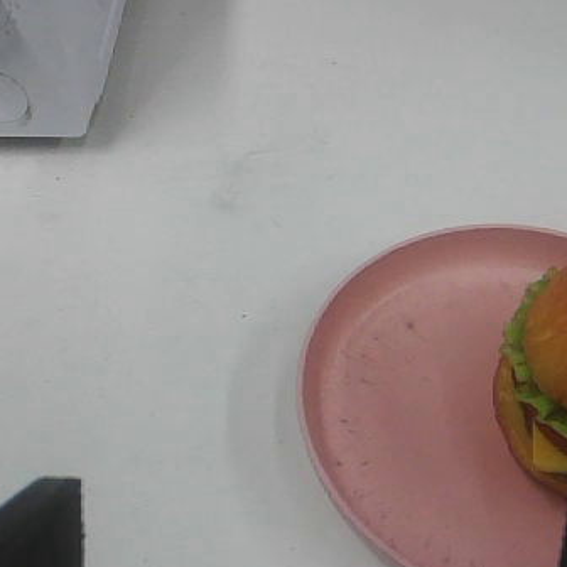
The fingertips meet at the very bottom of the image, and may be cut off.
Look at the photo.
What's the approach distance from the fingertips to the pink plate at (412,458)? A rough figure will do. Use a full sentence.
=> The axial distance from the jaws to the pink plate is 24 cm.
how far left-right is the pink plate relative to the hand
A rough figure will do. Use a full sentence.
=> The off-center distance of the pink plate from the gripper centerline is 5 cm right.
